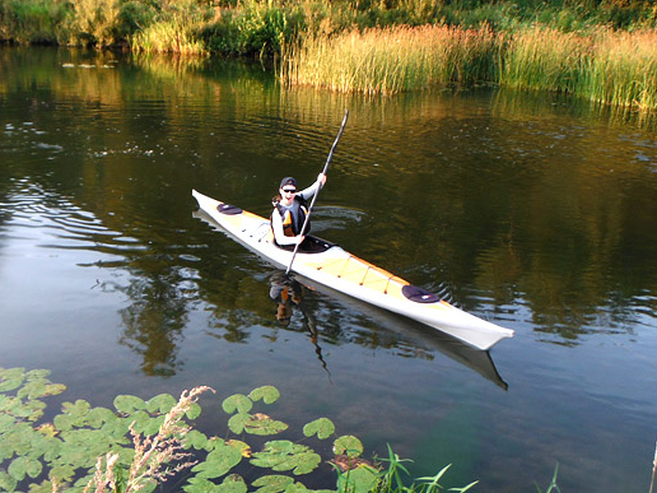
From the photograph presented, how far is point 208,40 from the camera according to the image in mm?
22791

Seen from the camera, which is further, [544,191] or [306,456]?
[544,191]

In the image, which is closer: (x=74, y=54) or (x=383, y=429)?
(x=383, y=429)

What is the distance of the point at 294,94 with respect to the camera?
15684 millimetres

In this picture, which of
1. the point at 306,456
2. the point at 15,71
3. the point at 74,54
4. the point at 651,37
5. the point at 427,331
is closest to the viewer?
the point at 306,456

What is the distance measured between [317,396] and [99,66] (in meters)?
17.2

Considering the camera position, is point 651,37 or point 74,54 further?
point 74,54

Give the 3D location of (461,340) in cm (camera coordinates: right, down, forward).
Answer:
(100, 71, 541)

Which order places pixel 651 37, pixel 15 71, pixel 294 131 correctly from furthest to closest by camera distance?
pixel 15 71
pixel 651 37
pixel 294 131

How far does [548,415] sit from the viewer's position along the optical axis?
448 cm

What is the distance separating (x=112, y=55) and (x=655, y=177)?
17.5m

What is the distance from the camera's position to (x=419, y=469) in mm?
3937

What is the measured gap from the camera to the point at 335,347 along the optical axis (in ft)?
17.4

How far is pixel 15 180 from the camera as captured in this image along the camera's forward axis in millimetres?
8931

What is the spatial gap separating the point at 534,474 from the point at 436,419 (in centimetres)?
70

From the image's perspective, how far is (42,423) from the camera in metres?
4.03

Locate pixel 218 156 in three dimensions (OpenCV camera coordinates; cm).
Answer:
(-160, -132, 1052)

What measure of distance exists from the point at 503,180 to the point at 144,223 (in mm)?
4812

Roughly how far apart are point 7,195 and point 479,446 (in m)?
6.44

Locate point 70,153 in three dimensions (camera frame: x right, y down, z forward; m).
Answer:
(-3.66, -1.32, 10.29)

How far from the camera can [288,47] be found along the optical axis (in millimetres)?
21541

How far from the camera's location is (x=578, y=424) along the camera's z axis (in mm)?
4400

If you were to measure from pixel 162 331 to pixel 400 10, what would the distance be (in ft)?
61.4
